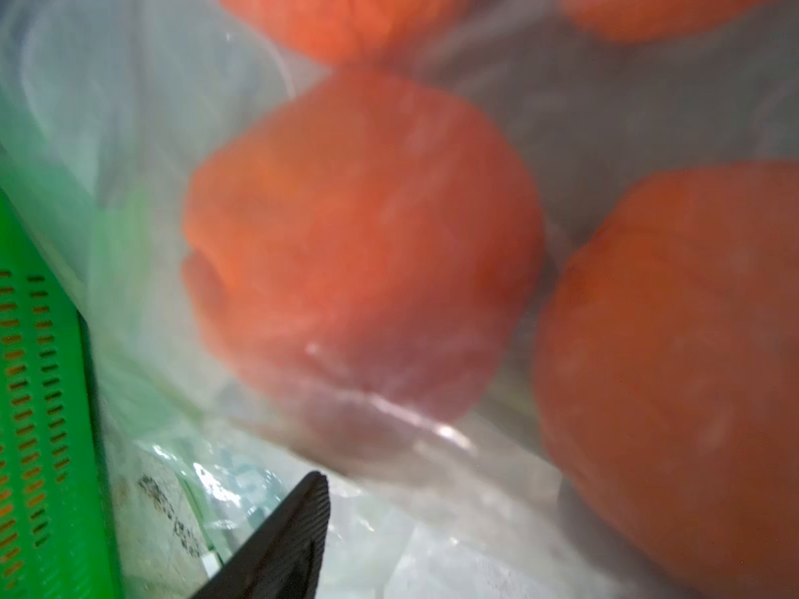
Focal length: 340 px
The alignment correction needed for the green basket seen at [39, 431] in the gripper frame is 199 millimetres left and 43 millimetres down.
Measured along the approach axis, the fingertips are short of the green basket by 58 millimetres.
